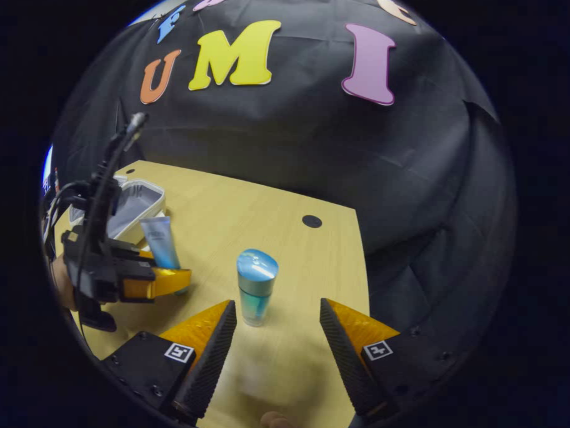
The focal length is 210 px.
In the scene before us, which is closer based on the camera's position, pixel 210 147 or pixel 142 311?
pixel 142 311

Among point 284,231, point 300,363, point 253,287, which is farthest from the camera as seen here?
point 284,231

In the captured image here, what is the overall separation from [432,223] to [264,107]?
760 millimetres

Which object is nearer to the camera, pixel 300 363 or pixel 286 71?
pixel 300 363

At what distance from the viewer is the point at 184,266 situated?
343mm

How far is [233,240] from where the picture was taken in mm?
430

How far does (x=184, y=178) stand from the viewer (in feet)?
2.12

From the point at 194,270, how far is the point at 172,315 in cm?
11.6

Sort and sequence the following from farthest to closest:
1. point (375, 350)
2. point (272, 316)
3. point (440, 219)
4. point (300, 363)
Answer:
point (440, 219), point (272, 316), point (300, 363), point (375, 350)

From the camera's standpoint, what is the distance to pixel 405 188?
0.57 meters

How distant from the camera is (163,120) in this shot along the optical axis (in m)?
0.62

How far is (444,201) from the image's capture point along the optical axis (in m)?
0.56

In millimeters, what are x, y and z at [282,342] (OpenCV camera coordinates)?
(-3, 224, 245)

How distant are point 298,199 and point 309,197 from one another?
0.05 metres

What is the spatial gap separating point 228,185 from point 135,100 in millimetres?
737

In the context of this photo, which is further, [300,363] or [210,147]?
[210,147]

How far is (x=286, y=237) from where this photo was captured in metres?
0.47

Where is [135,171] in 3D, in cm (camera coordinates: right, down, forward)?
(-63.5, -20.6, 64.8)

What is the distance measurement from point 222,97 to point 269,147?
0.25 metres

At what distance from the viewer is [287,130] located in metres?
0.55

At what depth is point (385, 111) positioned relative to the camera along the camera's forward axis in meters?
0.45

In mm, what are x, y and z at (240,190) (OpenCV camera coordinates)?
(-143, -86, 622)

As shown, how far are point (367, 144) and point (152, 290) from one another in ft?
2.05
